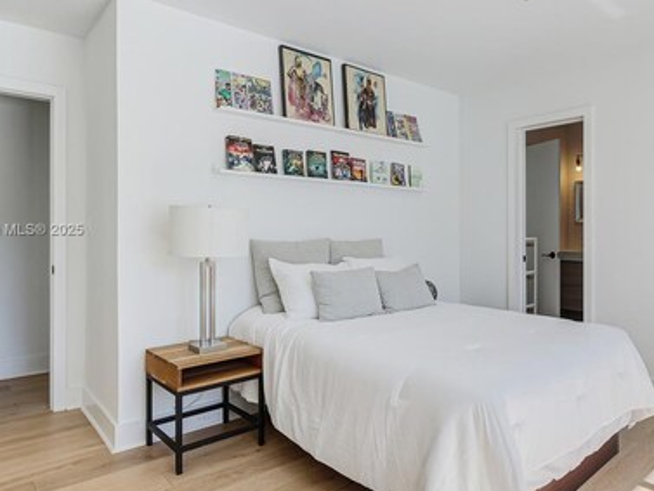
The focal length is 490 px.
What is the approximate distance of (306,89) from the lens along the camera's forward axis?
3629mm

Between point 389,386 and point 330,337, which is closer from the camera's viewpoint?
point 389,386

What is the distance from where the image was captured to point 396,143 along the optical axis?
163 inches

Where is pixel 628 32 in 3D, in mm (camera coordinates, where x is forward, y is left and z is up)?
(2913, -1987, 1412)

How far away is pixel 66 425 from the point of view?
11.2ft

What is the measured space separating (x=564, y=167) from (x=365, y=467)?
501 centimetres

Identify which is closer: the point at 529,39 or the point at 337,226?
the point at 529,39

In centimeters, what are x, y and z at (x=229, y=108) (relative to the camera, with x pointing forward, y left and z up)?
(325, 58, 87)

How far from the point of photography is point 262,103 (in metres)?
3.43

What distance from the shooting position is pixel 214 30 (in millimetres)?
3270

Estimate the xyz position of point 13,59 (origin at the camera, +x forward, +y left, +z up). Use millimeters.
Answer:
(3470, 1914, 1171)

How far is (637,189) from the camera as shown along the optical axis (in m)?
3.23

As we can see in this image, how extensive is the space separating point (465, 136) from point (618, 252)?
1852 mm

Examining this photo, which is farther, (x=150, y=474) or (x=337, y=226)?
(x=337, y=226)

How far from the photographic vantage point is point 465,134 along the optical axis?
15.1ft

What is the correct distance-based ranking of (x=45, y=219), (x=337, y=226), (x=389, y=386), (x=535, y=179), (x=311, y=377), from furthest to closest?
(x=535, y=179), (x=45, y=219), (x=337, y=226), (x=311, y=377), (x=389, y=386)

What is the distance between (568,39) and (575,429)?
8.45 feet

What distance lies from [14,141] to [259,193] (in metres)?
2.33

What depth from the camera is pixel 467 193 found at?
4.59 m

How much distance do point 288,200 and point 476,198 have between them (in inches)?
75.1

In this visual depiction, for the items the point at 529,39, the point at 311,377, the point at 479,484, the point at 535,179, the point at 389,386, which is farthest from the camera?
the point at 535,179

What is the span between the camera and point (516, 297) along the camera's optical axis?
4.23 m

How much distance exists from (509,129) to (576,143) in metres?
2.21
